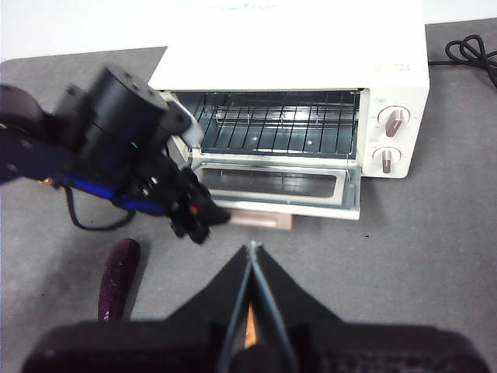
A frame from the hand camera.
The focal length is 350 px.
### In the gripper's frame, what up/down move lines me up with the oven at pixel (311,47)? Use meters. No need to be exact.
0.07 meters up

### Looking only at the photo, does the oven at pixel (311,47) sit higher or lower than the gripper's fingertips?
Higher

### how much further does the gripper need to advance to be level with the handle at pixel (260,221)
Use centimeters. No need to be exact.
About 36 centimeters

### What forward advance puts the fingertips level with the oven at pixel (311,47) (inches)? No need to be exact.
About 15 inches

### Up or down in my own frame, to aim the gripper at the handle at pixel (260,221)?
Down

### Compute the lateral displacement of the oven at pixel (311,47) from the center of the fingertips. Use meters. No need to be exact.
0.08 meters right

